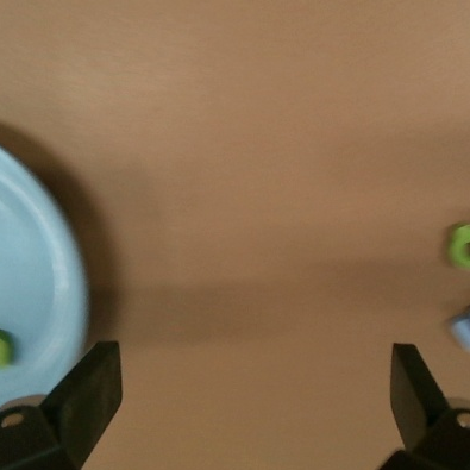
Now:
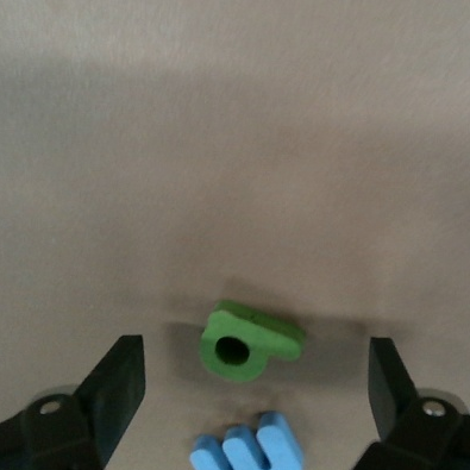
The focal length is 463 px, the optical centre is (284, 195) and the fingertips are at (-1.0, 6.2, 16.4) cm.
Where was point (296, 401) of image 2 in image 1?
out of view
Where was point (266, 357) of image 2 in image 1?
out of view
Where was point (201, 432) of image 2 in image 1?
[453, 313]
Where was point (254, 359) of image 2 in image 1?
out of view
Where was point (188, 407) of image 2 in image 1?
[444, 298]
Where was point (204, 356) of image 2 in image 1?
[453, 257]
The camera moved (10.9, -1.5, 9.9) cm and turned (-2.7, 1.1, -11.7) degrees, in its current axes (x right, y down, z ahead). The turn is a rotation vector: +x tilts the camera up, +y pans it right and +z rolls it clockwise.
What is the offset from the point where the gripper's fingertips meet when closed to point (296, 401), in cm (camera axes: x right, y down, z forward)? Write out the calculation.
In image 1: out of view, so can't triangulate
Estimated depth ≈ 16.4 cm
Right of the camera = (x - centre x) * depth / focal length = (296 - 284) * 16.4 / 463 = 0.4 cm
Down from the camera = (y - centre y) * depth / focal length = (401 - 195) * 16.4 / 463 = 7.3 cm
Offset = (right, down, depth) - fingertips = (0.4, 7.3, 16.4) - (-1.0, 6.2, 16.4) = (1.4, 1.1, 0.0) cm
Is that point where the fingertips would close? maybe
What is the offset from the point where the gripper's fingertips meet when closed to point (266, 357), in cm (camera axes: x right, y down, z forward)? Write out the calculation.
In image 1: out of view, so can't triangulate
Estimated depth ≈ 15.3 cm
Right of the camera = (x - centre x) * depth / focal length = (266 - 284) * 15.3 / 463 = -0.6 cm
Down from the camera = (y - centre y) * depth / focal length = (357 - 195) * 15.3 / 463 = 5.4 cm
Offset = (right, down, depth) - fingertips = (-0.6, 5.4, 15.3) - (-1.0, 6.2, 16.4) = (0.4, -0.8, -1.1) cm
Is that point where the fingertips would close? yes
